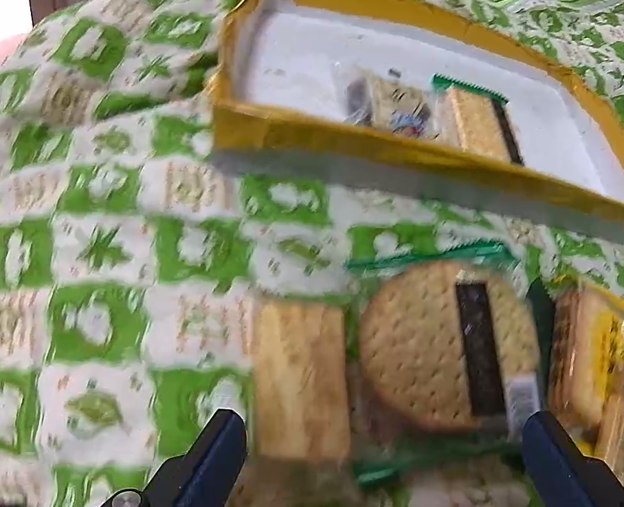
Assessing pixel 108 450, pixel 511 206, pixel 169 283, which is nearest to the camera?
pixel 108 450

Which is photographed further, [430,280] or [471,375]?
[430,280]

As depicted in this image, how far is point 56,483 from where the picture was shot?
11.8 cm

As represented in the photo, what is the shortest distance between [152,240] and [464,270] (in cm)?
14.1

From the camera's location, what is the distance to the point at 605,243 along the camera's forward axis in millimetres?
246

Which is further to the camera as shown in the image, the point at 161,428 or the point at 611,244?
the point at 611,244

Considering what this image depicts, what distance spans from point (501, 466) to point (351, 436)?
0.216 ft

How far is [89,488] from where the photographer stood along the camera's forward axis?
0.119 meters

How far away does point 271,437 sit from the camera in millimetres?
140

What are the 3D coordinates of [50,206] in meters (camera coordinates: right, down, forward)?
(-0.130, -0.026, 0.178)

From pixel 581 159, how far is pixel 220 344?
12.29 inches

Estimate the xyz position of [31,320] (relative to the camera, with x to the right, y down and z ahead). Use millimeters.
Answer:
(-123, 24, 151)

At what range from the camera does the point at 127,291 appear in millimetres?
165

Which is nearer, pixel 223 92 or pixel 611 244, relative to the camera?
pixel 223 92

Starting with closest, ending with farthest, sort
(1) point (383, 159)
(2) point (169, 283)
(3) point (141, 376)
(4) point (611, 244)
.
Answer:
(3) point (141, 376) → (2) point (169, 283) → (1) point (383, 159) → (4) point (611, 244)

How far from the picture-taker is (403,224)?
0.201 meters

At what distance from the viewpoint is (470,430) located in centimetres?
14.1

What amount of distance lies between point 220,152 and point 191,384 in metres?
0.110

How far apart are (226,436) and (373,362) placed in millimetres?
78

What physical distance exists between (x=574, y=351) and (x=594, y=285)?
0.048 meters

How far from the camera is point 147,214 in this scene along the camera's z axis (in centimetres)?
18.7

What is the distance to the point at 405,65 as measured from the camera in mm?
301

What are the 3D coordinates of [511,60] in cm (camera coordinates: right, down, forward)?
(17.4, -18.3, 32.8)
